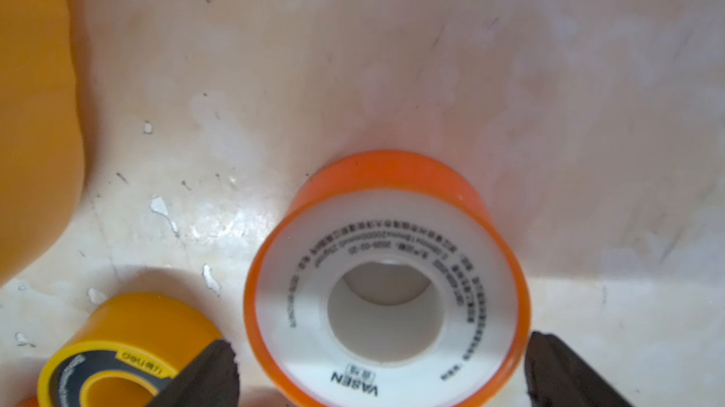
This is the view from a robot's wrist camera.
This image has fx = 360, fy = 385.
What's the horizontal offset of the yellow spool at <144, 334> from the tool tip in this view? Approximately 7.6 centimeters to the left.
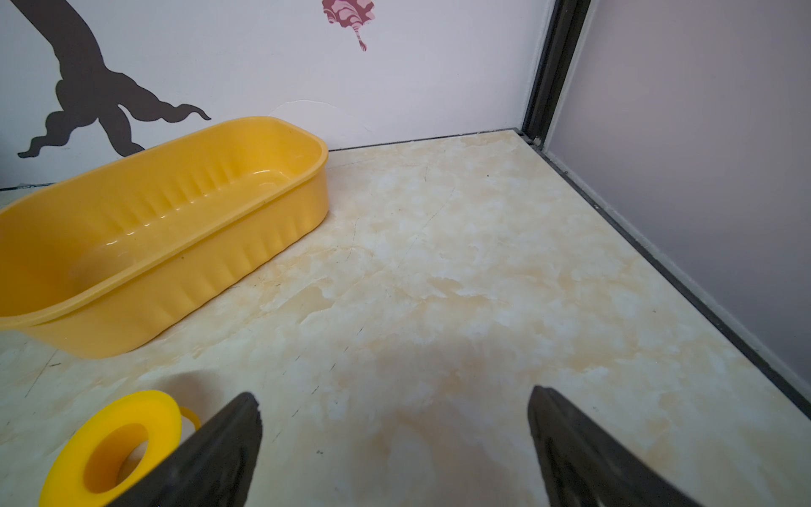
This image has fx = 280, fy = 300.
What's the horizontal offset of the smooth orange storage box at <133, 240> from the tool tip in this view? Approximately 26.5 centimeters to the left.
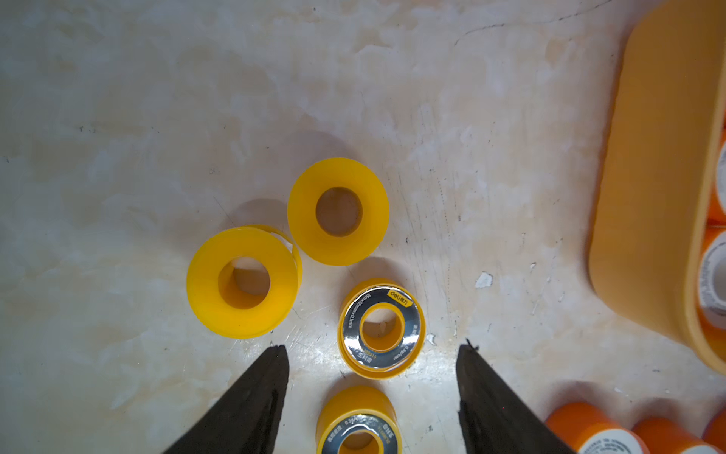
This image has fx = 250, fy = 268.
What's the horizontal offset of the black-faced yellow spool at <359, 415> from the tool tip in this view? Approximately 0.4 centimeters to the left.
